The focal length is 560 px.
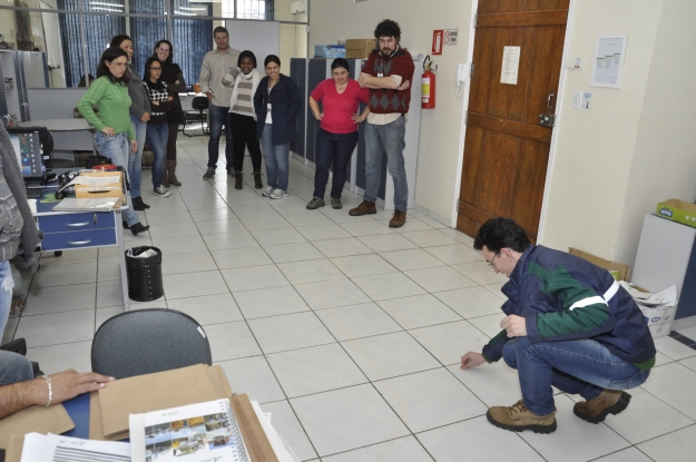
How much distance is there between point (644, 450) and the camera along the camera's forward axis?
2.42 meters

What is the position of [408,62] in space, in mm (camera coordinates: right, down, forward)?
(545, -1524, 5035)

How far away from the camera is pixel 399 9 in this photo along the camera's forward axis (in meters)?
5.93

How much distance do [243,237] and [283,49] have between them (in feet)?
21.3

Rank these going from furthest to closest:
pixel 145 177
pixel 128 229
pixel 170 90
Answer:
1. pixel 145 177
2. pixel 170 90
3. pixel 128 229

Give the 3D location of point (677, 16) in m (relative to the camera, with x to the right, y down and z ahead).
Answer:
(1.96, -1.27, 3.29)

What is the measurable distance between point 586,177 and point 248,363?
2.58 m

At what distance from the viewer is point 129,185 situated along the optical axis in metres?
4.85

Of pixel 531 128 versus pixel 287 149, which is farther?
pixel 287 149

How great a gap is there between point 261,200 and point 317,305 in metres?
2.65

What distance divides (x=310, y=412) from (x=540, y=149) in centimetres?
277

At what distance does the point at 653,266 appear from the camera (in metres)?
3.49

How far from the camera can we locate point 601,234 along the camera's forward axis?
3.73 meters

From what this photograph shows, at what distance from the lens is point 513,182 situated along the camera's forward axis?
4574 millimetres

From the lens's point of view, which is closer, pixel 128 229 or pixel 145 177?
pixel 128 229

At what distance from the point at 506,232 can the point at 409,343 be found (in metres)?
1.22

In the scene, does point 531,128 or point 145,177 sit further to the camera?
point 145,177

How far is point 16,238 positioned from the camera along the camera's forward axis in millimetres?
2080

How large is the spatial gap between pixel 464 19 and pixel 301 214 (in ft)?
7.84

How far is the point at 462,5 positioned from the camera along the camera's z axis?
4906 millimetres

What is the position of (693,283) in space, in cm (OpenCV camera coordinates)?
(213, 32, 342)

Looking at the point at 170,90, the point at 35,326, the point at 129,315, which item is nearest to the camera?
the point at 129,315

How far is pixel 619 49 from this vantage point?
3.49m
